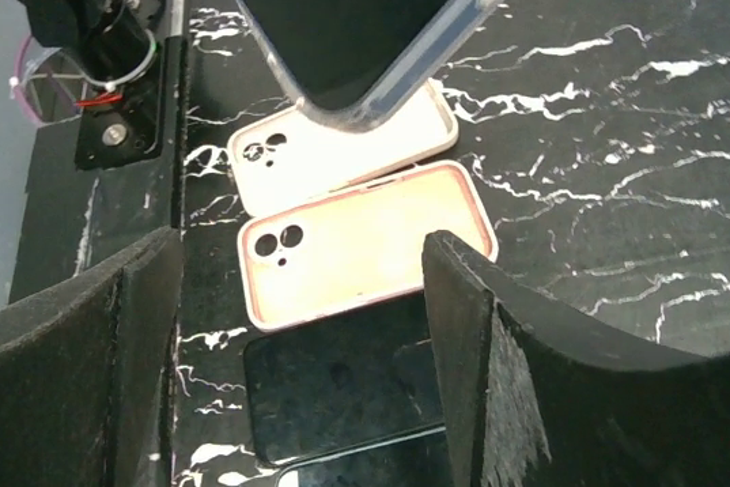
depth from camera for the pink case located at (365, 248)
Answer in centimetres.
36.1
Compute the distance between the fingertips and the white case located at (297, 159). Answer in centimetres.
26.1
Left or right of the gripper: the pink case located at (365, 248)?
right
